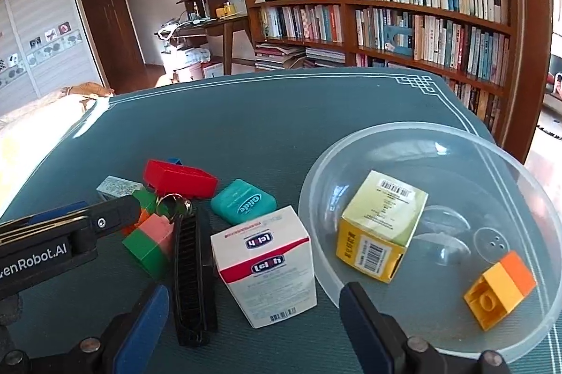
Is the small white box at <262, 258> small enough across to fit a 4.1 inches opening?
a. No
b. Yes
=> b. Yes
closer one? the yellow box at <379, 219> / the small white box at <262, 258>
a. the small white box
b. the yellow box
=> a. the small white box
